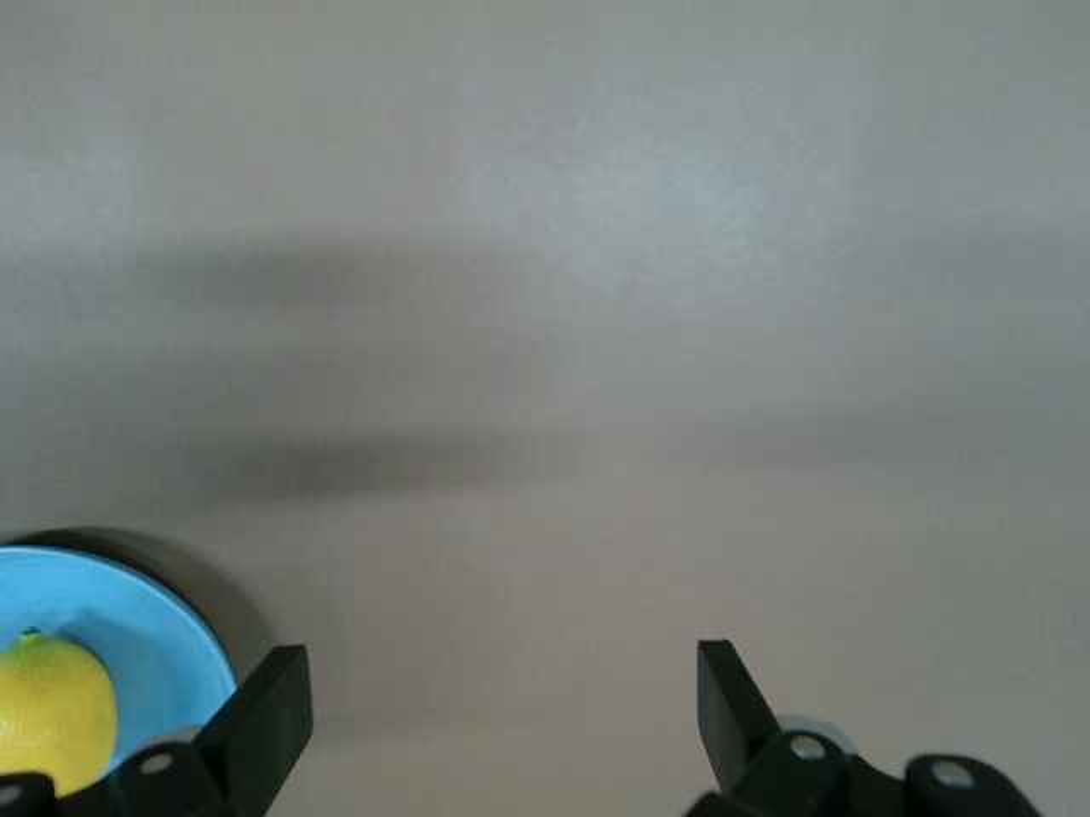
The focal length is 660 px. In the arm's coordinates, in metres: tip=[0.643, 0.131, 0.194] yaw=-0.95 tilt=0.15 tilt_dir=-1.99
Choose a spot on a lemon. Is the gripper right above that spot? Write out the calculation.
Lemon: pixel (51, 705)
Spot straight below the gripper: (496, 435)
Gap right in the picture ≈ -0.217 m
Gap up in the picture ≈ -0.112 m
Picture right, in the arm's axes = (cos(yaw), sin(yaw)) = (cos(-0.95), sin(-0.95)) = (0.582, -0.813)
Picture up, in the arm's axes = (-sin(yaw), cos(yaw)) = (0.813, 0.582)
Move = gap right · picture right + gap up · picture up = -0.217 · (0.582, -0.813) + (-0.112) · (0.813, 0.582) = (-0.217, 0.111) m
Target = tip + move = (0.643, 0.131) + (-0.217, 0.111) = (0.426, 0.242) m
Length of the move = √((-0.217)² + 0.111²) = 0.244 m
Lined up (within 0.02 m)? 0.244 ≥ 0.02, so no
